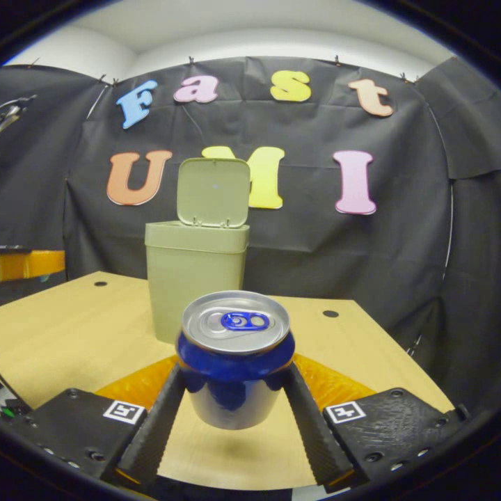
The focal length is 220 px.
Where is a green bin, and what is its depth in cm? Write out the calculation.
Location: (195, 245)
Opposite edges: (146, 250), (245, 251)
Size in pixels = sqrt((245 - 146)**2 + (251 - 250)**2) = 99 px
True size ~ 19.6 cm
Depth = focal length * true size / size in pixels = 220 * 19.6 / 99 = 43.6 cm
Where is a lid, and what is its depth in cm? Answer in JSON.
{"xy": [214, 178], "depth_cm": 54.9}
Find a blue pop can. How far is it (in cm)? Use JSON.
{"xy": [236, 345], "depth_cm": 9.3}
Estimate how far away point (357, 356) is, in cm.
41.8
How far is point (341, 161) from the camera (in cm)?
73.3
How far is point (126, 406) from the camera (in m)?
0.06
